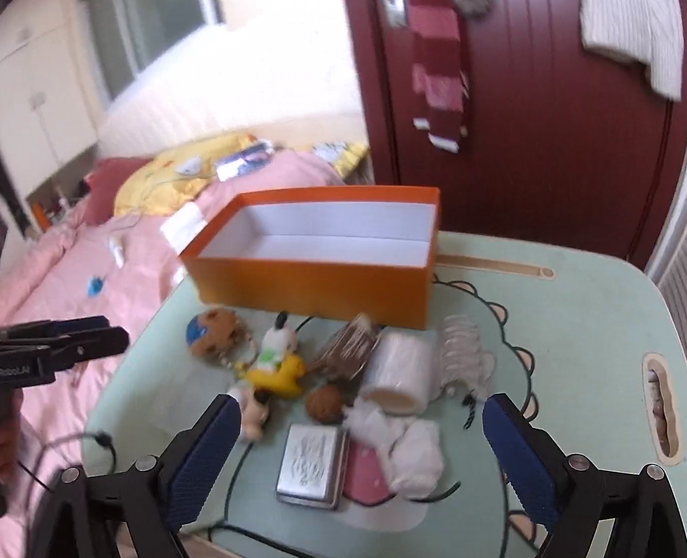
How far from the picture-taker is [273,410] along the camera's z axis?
216 mm

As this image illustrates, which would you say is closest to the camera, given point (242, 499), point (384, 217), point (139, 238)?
point (242, 499)

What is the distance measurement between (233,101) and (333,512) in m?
1.058

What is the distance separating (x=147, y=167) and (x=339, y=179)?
0.955 m

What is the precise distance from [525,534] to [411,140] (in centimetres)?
78.8

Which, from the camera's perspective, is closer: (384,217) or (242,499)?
(242,499)

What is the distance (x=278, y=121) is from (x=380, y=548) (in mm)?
974

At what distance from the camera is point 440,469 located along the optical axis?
0.143 metres

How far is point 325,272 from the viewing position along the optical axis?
236mm

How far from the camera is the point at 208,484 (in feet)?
0.230

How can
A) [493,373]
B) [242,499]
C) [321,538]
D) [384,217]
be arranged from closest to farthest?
[321,538] < [242,499] < [493,373] < [384,217]

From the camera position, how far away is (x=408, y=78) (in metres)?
0.605

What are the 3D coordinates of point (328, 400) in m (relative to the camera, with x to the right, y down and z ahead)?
(-0.011, 0.079, 0.192)

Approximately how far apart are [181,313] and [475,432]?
0.329 meters

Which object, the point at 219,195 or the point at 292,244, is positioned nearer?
the point at 292,244

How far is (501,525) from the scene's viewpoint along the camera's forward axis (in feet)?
0.400

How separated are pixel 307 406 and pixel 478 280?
194 mm

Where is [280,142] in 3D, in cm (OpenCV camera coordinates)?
(-19.6, -42.5, 88.8)

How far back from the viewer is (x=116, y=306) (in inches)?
21.18

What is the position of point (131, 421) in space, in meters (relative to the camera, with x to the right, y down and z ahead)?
(-0.208, 0.130, 0.225)

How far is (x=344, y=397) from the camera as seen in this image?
197 mm

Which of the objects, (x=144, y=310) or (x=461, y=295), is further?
(x=144, y=310)

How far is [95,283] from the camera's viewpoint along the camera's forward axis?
0.645 meters
